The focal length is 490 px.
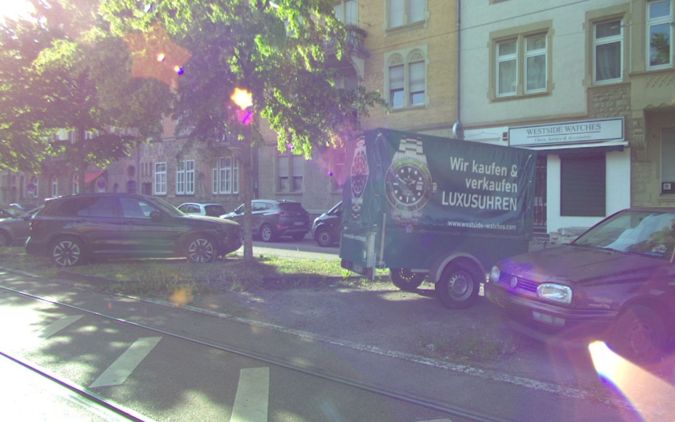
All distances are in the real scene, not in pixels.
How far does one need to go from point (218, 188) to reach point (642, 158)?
21048 millimetres

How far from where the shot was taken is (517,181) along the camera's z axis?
22.4ft

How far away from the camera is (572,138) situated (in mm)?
15877

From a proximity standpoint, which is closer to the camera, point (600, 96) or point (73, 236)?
point (73, 236)

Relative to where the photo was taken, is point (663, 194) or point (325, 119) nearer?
point (325, 119)

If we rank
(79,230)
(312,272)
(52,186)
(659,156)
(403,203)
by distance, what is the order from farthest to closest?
(52,186), (659,156), (79,230), (312,272), (403,203)

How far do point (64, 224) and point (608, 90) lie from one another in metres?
15.9

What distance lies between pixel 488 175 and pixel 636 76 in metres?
10.4

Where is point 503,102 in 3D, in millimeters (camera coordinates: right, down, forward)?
(6098, -3867, 17438)

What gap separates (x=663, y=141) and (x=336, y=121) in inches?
444

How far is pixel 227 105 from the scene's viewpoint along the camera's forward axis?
9213 millimetres

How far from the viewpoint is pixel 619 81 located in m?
15.2

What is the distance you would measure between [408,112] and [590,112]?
7077mm

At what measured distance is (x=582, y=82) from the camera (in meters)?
15.7

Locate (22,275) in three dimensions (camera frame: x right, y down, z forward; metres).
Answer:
(-6.50, 1.30, 10.58)

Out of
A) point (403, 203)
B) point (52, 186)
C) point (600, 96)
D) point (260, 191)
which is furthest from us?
point (52, 186)

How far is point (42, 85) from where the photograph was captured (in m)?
13.0

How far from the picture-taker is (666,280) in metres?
3.97

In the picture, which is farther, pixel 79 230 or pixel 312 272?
pixel 79 230

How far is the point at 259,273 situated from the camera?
9.23m

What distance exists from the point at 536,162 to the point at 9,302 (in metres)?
8.34

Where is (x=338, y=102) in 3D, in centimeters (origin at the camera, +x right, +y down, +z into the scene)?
(2, -189, 868)

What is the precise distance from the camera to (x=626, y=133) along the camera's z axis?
1488 cm
